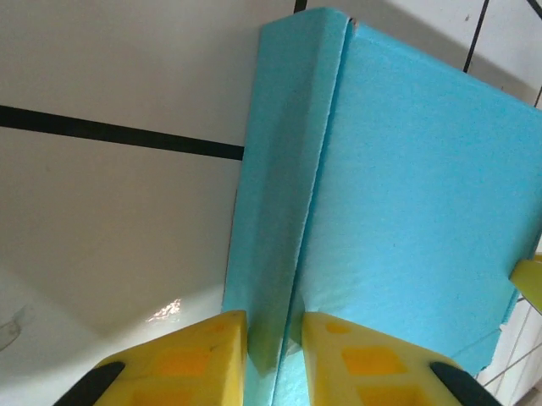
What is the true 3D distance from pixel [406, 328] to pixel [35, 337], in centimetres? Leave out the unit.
12.7
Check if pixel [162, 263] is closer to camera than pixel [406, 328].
yes
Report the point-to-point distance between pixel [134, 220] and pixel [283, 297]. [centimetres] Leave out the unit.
4.2
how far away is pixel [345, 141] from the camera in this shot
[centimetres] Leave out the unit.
8.1
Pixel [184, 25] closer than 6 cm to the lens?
no
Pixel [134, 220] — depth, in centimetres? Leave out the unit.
8.4
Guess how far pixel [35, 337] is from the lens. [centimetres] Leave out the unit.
7.9
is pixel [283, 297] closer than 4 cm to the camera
no
